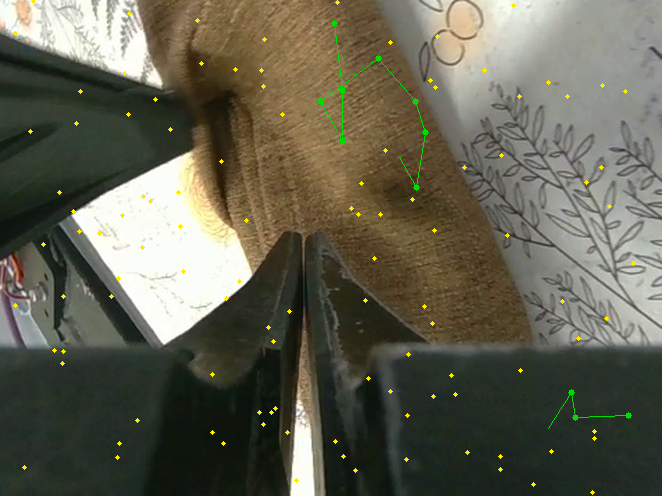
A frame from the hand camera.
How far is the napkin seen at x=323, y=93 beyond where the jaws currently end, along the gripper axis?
2.5 centimeters
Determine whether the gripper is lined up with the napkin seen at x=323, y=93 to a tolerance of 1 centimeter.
no
